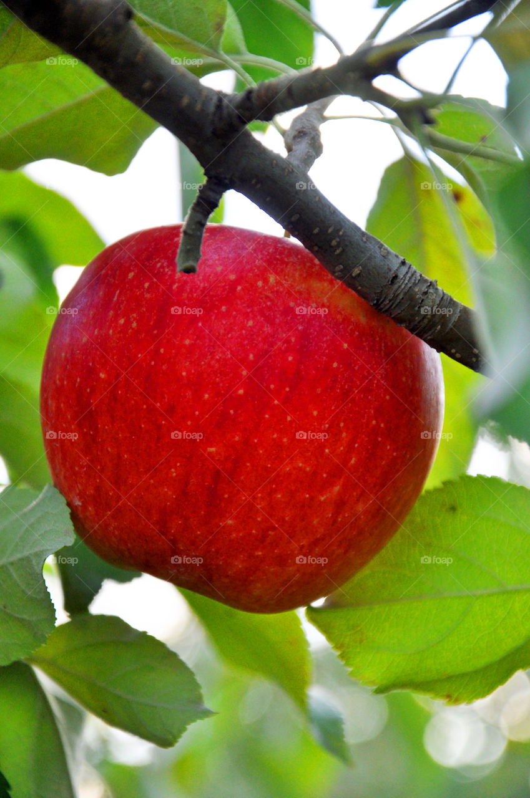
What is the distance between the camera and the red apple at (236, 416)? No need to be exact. 20 centimetres
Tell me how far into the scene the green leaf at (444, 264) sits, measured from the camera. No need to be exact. 27 centimetres
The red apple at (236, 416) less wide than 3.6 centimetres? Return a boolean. False
